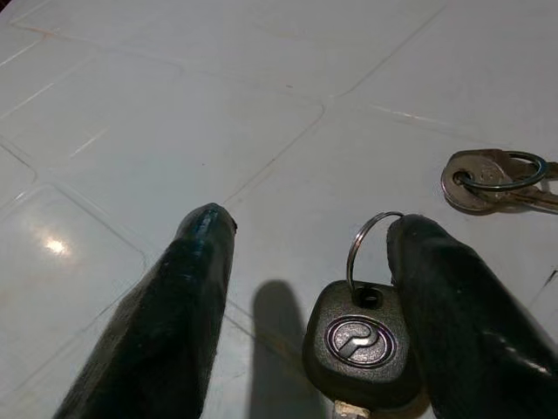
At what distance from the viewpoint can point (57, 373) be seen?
4.98 inches

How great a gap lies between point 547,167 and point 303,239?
90mm

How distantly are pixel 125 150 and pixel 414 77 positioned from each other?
16.0 centimetres

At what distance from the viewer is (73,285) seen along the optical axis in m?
0.15

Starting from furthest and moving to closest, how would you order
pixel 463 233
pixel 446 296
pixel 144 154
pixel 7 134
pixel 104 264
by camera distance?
pixel 7 134 → pixel 144 154 → pixel 104 264 → pixel 463 233 → pixel 446 296

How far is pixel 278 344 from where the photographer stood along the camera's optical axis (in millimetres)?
115

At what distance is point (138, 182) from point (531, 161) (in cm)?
17.1

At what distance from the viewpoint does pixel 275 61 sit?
0.705 feet

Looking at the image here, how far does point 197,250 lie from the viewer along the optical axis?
0.08m

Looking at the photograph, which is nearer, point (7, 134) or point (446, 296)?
point (446, 296)

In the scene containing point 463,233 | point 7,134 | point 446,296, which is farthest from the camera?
point 7,134

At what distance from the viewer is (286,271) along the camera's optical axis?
0.424 ft

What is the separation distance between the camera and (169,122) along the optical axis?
201 millimetres

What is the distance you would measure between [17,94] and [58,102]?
0.06m

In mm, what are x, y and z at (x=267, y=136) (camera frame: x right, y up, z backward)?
(-6, 34, -176)

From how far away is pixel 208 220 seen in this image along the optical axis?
0.295ft

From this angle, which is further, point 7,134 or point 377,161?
point 7,134

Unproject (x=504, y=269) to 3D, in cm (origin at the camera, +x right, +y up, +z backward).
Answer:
(7.5, -2.1, -11.7)

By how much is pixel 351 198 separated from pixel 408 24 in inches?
5.23

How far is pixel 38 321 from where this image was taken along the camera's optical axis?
0.462ft

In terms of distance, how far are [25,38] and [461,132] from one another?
408mm

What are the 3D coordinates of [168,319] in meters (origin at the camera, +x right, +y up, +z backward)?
(-0.019, -0.020, -0.060)

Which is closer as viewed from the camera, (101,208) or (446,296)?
(446,296)
